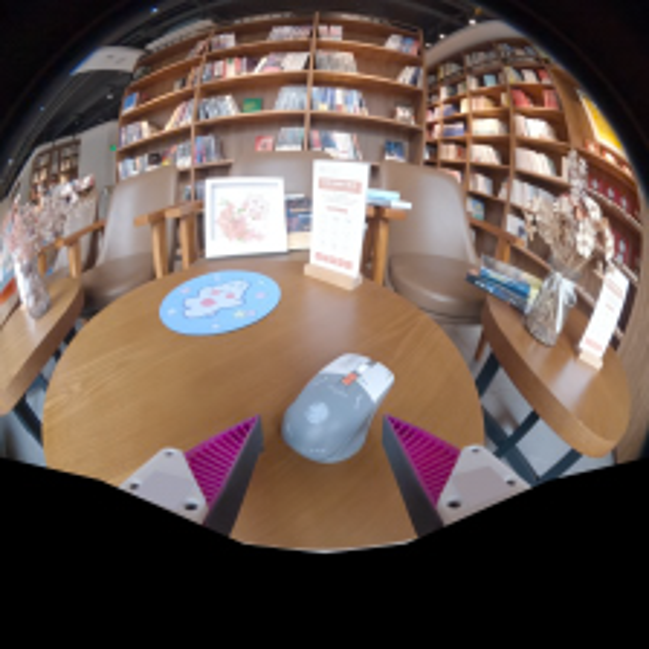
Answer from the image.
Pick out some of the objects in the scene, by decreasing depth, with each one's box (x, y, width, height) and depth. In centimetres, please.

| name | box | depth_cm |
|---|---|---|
| book | [466, 197, 18, 23] | 237.9 |
| book | [507, 214, 20, 29] | 171.5 |
| book | [255, 133, 20, 18] | 161.9 |
| book | [385, 139, 21, 23] | 160.3 |
| brown leather chair | [380, 162, 104, 162] | 97.9 |
| book | [284, 194, 29, 55] | 88.3 |
| brown leather chair | [64, 165, 113, 151] | 80.5 |
| white framed picture | [203, 177, 84, 81] | 79.4 |
| blue round mouse pad | [159, 269, 122, 67] | 38.0 |
| white menu sign | [310, 159, 58, 119] | 37.1 |
| gray computer mouse | [281, 353, 113, 111] | 18.2 |

